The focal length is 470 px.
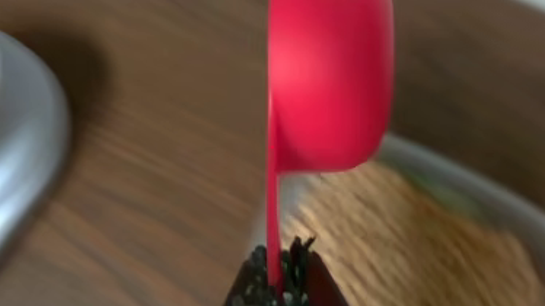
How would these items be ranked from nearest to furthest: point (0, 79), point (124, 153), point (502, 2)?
point (0, 79) < point (124, 153) < point (502, 2)

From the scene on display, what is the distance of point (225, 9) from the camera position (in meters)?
0.37

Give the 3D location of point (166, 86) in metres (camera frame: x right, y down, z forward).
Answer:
(-0.076, -0.048, 0.338)

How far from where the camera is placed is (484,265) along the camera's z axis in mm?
259

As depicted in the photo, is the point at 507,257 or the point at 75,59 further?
the point at 75,59

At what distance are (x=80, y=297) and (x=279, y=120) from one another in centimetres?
23.3

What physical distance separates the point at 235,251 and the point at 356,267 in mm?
84

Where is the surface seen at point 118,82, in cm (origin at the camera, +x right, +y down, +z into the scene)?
(-11.0, -5.1, 33.5)

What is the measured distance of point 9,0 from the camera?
1.156ft

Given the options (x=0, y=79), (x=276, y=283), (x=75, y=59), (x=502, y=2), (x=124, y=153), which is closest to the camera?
(x=276, y=283)

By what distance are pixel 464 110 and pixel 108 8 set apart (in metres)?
0.28

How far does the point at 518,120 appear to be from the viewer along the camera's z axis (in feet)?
1.17

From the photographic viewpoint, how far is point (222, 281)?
292 mm

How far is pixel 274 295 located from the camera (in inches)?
3.23

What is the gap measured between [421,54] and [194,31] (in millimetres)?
178

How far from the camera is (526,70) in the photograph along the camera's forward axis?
14.67 inches

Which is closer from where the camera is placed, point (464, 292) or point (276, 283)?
point (276, 283)

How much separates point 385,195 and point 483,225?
0.06 m

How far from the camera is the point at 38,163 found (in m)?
0.28

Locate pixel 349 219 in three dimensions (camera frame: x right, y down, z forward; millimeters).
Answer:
(40, 35, 252)

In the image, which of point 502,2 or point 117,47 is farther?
point 502,2

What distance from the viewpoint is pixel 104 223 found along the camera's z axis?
0.977 feet

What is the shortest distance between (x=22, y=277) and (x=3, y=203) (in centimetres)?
4.7
